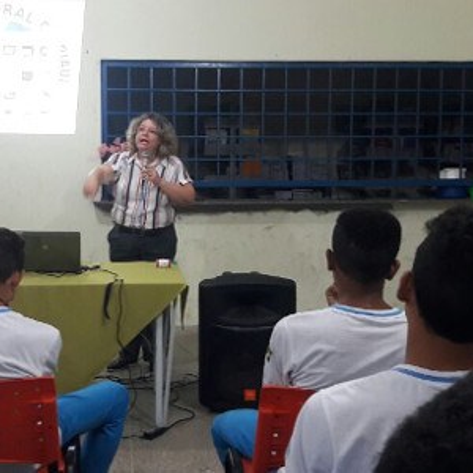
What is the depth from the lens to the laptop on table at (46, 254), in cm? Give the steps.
Edges: (24, 251), (81, 252)
Real size across the view ≈ 26.8 cm
Size in pixels = √((81 - 24)² + (252 - 251)²) = 57 px
Focal length ≈ 810 px
Distance = focal length · real size / size in pixels = 810 · 26.8 / 57 = 380.8 cm
